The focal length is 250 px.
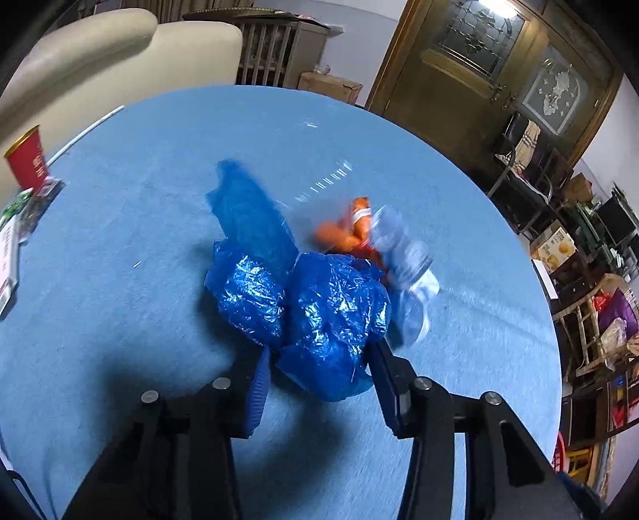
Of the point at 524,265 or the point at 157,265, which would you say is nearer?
the point at 157,265

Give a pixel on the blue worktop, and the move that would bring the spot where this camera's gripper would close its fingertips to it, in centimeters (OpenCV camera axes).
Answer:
[120, 320], offset (-12.3, -0.6, -1.5)

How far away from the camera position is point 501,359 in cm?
17.0

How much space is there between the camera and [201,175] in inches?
7.87

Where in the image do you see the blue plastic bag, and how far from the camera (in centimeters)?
(320, 316), 9.6 centimeters

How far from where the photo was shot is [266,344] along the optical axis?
10.2cm

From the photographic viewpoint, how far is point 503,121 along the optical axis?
4.905ft

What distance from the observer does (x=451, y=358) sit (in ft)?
0.524

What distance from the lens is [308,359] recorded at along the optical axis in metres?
0.094

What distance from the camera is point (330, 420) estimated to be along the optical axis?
120 millimetres

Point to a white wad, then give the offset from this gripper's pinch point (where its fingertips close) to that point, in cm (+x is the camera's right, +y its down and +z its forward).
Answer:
[407,272], offset (4.7, -3.5, -0.8)

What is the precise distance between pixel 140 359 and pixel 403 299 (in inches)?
6.22

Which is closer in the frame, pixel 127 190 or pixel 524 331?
pixel 127 190

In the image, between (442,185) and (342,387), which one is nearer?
(342,387)

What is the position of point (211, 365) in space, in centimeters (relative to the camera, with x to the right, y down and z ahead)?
(-5.9, 5.0, 12.1)

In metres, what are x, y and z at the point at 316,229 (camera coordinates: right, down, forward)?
(-0.001, -0.035, 0.194)

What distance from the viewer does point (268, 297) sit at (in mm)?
102

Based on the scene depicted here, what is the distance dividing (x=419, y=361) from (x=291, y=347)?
0.339ft

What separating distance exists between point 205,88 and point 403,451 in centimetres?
60.3

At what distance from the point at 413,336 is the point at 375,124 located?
1.306ft
